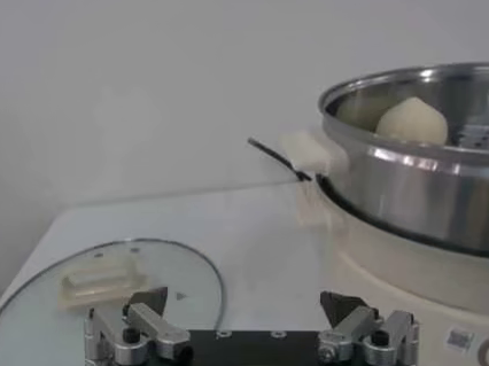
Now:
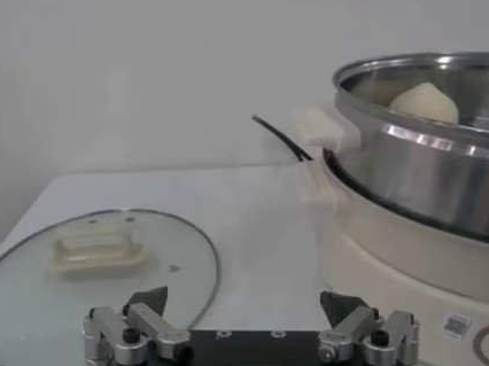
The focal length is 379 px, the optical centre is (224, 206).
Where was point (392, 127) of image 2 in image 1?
[377, 150]
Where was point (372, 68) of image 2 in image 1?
[357, 87]
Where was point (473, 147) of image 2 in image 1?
[458, 165]
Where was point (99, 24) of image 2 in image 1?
[93, 63]
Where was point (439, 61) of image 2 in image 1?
[421, 75]
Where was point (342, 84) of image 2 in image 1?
[327, 108]
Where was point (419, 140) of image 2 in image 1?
[405, 161]
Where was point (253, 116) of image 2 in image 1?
[248, 139]
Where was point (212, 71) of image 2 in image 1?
[205, 98]
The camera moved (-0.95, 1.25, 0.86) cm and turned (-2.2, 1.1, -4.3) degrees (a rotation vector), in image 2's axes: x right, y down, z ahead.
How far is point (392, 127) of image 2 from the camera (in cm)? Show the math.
In image 1: (377, 150)
Lens distortion: small
Corrected for the turn = (377, 150) rotated by (2.2, -1.1, 4.3) degrees = (374, 147)
Parallax in y = 147 - 127 = 20 px
Pixels from centre = 147 - 206 = -59 px
Depth = (focal length × move down - pixels from centre × move ahead) / parallax = (379 × 1.25 - (-59) × 0.86) / 20 = (473.75 - (-50.74)) / 20 = 524.49 / 20 = 26.2 cm
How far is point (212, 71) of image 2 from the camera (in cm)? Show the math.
In image 1: (205, 98)
Lens distortion: small
Corrected for the turn = (205, 98) rotated by (2.2, -1.1, 4.3) degrees = (206, 81)
Parallax in y = 81 - 71 = 10 px
Pixels from centre = 81 - 206 = -125 px
Depth = (focal length × move down - pixels from centre × move ahead) / parallax = (379 × 1.25 - (-125) × 0.86) / 10 = (473.75 - (-107.5)) / 10 = 581.25 / 10 = 58.1 cm
